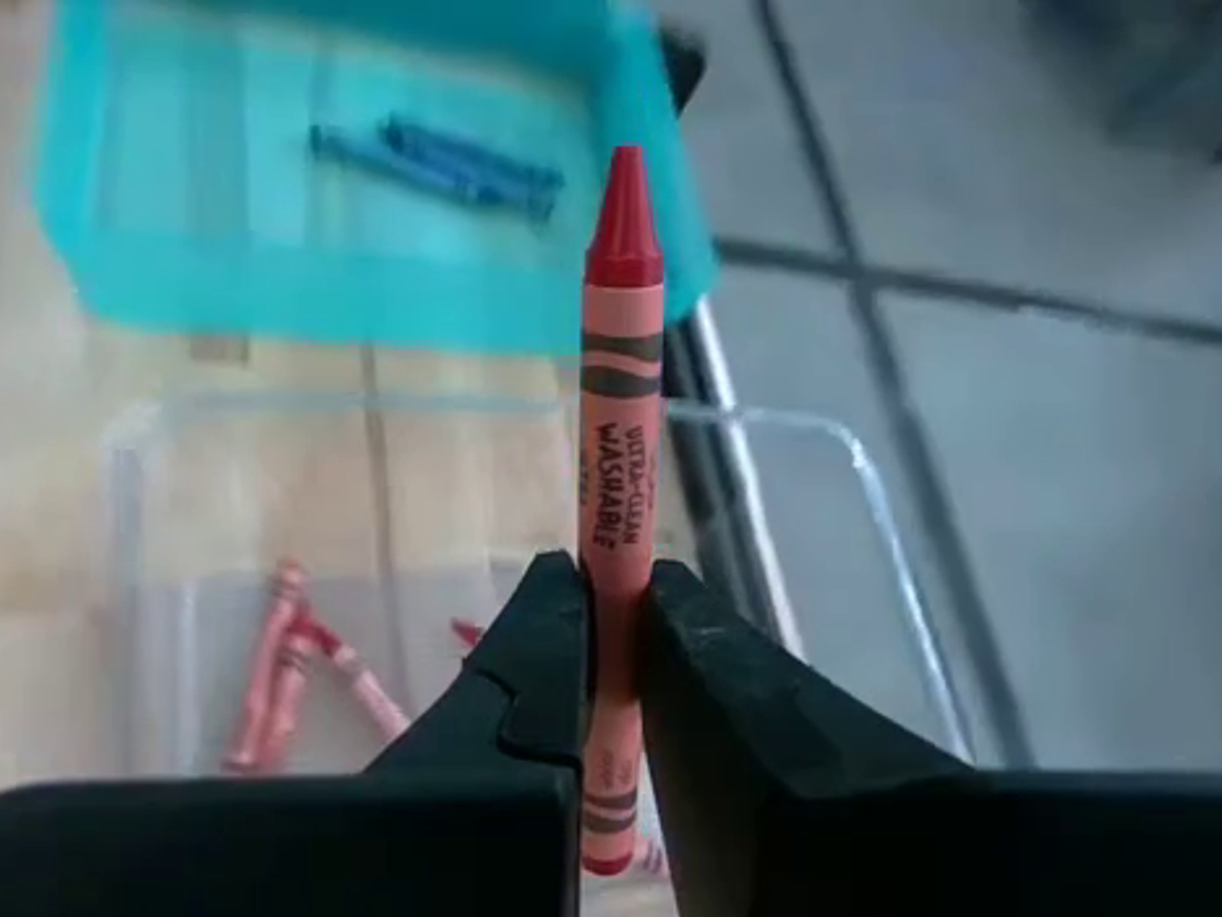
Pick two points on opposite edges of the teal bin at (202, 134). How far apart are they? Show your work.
Real span ≈ 25.7 cm
Opposite edges: (37, 176), (690, 176)
Span in the image = 690 - 37 = 653 px
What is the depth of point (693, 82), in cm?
50.3
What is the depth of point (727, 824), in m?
0.070
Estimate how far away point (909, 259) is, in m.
2.002
